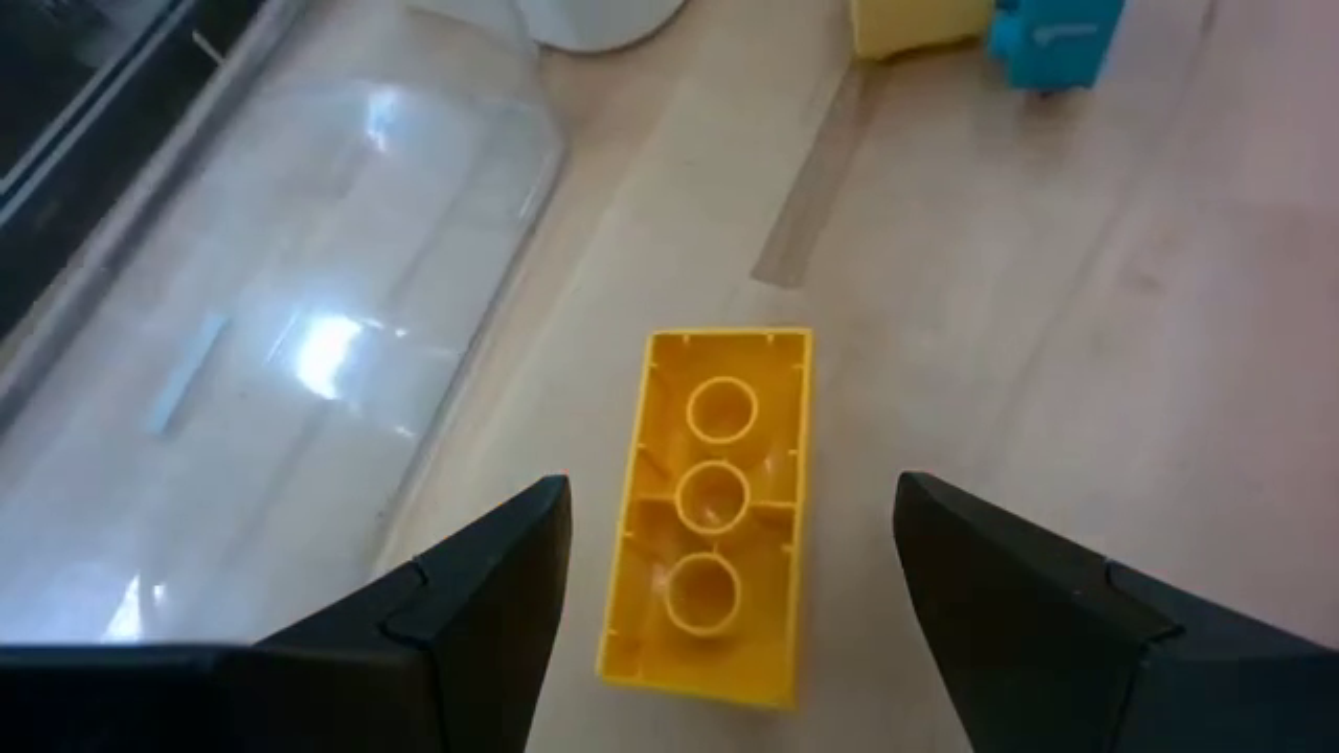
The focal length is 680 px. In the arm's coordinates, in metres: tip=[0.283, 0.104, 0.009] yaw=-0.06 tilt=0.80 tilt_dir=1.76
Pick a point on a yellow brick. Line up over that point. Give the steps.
Yellow brick: at (708, 532)
Going straight down, the gripper lands at: (744, 509)
Error right in the picture ≈ -0.006 m
Error up in the picture ≈ -0.004 m
Picture right, in the arm's axes = (cos(yaw), sin(yaw)) = (cos(-0.06), sin(-0.06)) = (0.998, -0.060)
Picture up, in the arm's axes = (-sin(yaw), cos(yaw)) = (0.060, 0.998)
Move = error right · picture right + error up · picture up = -0.006 · (0.998, -0.060) + (-0.004) · (0.060, 0.998) = (-0.006, -0.004) m
Goal = tip + move = (0.283, 0.104) + (-0.006, -0.004) = (0.277, 0.100) m
Length of the move = √((-0.006)² + (-0.004)²) = 0.007 m
Lined up to begin with (within 0.02 m)? 0.007 < 0.02, so yes
